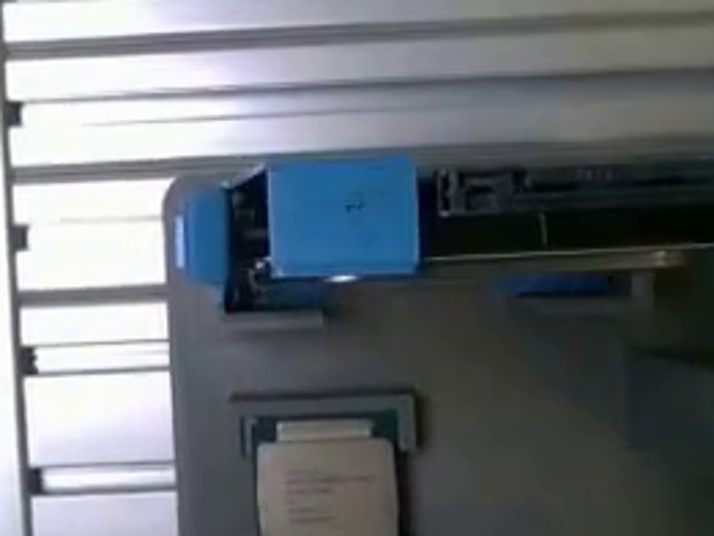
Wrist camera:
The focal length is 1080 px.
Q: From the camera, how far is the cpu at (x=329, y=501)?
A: 31.9 centimeters
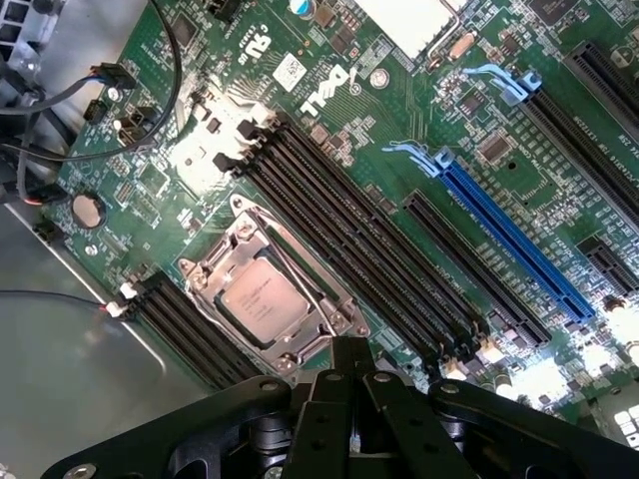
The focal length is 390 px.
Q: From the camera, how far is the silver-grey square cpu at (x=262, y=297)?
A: 21.7 centimeters
